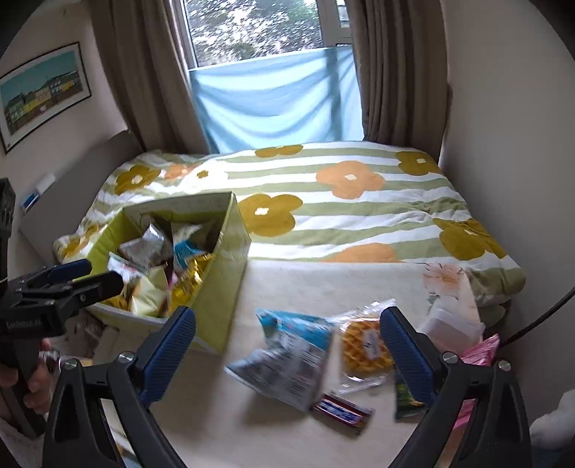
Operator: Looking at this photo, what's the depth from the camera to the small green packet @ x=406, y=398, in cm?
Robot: About 21.0 cm.
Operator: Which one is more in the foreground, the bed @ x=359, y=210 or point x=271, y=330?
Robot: Point x=271, y=330.
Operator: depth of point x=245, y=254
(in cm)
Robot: About 41.5 cm.
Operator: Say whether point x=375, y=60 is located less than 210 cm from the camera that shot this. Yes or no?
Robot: Yes.
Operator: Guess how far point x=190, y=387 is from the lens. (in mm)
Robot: About 264 mm.
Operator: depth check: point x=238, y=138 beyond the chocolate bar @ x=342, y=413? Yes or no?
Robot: Yes.
